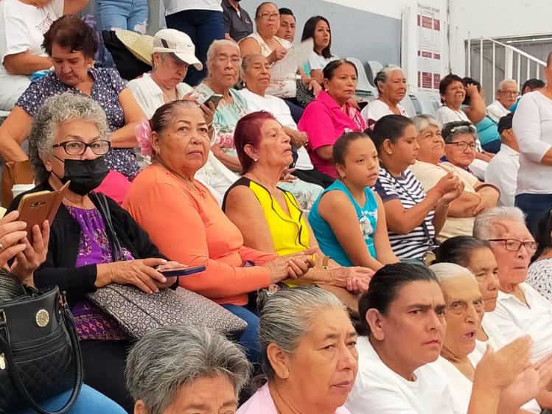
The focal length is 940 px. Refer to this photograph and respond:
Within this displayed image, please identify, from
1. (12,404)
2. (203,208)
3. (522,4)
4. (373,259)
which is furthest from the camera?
(522,4)

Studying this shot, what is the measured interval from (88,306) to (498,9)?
31.3 feet

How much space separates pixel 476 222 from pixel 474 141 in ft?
7.14

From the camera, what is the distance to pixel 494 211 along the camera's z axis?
3542 millimetres

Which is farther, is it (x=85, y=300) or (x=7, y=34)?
(x=7, y=34)

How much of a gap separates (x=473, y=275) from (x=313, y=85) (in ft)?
12.2

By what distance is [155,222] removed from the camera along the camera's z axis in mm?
2703

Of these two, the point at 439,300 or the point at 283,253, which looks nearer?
the point at 439,300

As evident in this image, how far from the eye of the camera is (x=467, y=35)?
11191 millimetres

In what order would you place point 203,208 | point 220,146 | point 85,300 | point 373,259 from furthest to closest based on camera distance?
point 220,146
point 373,259
point 203,208
point 85,300

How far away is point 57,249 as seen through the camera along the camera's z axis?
2309 mm

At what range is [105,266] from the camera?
2.28 metres

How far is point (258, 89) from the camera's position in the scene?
16.3 feet

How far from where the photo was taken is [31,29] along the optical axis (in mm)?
3838

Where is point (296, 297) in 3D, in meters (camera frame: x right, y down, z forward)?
(0.04, 0.19, 2.00)

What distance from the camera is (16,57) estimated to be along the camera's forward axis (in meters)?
3.76

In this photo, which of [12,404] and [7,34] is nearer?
[12,404]

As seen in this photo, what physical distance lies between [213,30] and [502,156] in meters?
1.93

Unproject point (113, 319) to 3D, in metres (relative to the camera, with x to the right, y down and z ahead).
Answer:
(-0.40, 0.28, 2.29)

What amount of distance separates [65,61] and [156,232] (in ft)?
3.06

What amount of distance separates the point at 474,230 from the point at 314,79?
322 centimetres

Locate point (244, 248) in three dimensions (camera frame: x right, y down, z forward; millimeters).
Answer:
(-103, 132, 3000)

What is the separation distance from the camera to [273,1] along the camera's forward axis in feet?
26.1
